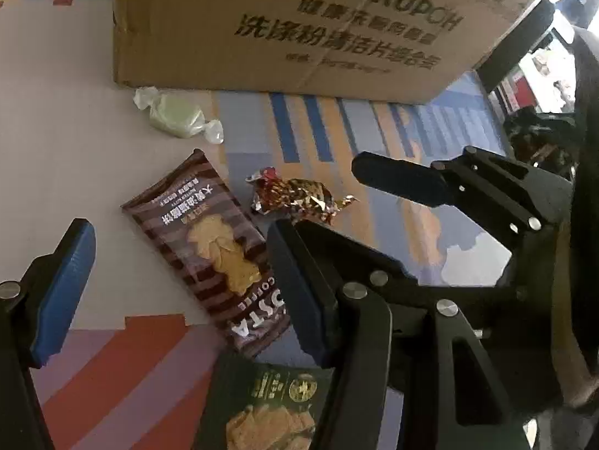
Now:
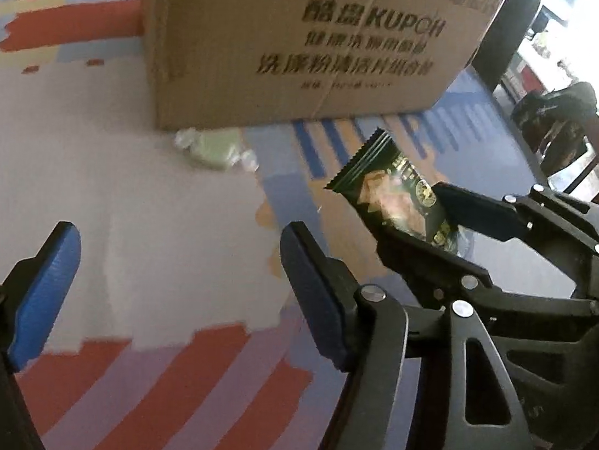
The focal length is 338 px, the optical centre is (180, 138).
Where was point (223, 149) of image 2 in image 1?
[186, 115]
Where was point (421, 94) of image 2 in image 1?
[418, 87]
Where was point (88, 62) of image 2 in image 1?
[54, 0]
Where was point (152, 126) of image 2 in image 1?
[111, 79]
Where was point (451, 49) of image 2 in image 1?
[461, 47]
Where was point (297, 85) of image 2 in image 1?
[281, 55]
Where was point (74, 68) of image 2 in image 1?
[39, 6]
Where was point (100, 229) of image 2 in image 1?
[40, 191]
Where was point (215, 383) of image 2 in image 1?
[146, 374]
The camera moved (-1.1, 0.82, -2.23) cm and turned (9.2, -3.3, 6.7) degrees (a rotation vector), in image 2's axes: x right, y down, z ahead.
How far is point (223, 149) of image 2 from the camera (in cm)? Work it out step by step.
Same point in image 1: (186, 115)
Lens distortion: small
Corrected for the turn = (186, 115) rotated by (-9.2, 3.3, -6.7) degrees = (206, 168)
Parallax in y = 168 − 149 = 19 px
Pixels from centre = 168 − 138 = 30 px
Depth = (focal length × move down − pixels from centre × move ahead) / parallax = (338 × 0.82 − 30 × (-2.23)) / 19 = (277.16 − (-66.9)) / 19 = 344.06 / 19 = 18.1 cm
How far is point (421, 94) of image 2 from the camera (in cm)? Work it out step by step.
Same point in image 1: (418, 87)
Lens distortion: too large to triangulate
Depth by eye ≈ 20.2 cm
